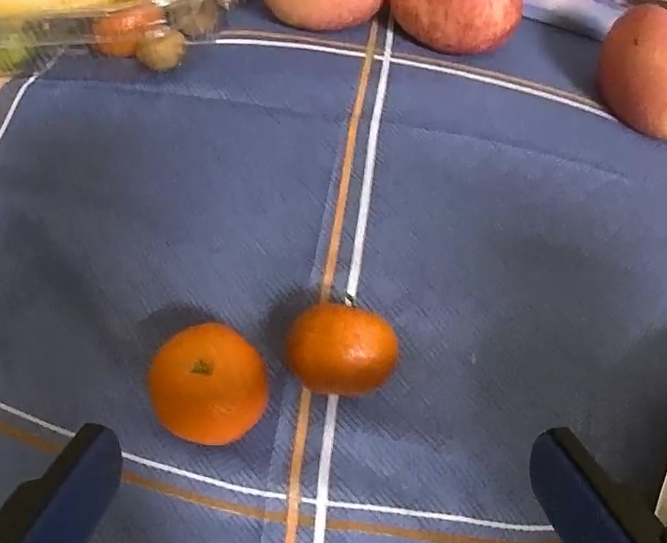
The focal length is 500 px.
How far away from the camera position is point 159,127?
8.78 inches

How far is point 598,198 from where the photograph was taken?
0.22 metres

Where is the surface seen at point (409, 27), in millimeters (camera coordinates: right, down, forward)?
(44, -139, 256)

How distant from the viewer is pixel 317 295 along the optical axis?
7.45 inches

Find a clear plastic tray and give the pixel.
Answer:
[72, 27]

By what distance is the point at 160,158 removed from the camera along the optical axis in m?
0.21

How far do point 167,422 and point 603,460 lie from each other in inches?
6.48

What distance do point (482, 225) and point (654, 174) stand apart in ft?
0.41

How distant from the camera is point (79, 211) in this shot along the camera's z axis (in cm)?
19.9

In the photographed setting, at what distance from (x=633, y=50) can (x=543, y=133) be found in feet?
0.25

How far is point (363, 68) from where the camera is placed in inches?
9.79

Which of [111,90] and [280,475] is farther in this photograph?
[111,90]

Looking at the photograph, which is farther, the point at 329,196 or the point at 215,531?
the point at 329,196

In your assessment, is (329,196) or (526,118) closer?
(329,196)

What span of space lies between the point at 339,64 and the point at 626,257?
17.7 centimetres

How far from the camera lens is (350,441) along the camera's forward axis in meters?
0.17

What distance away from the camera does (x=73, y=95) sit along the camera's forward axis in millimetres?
232

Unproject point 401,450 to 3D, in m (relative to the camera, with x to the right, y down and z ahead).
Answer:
(0.024, 0.063, 0.165)
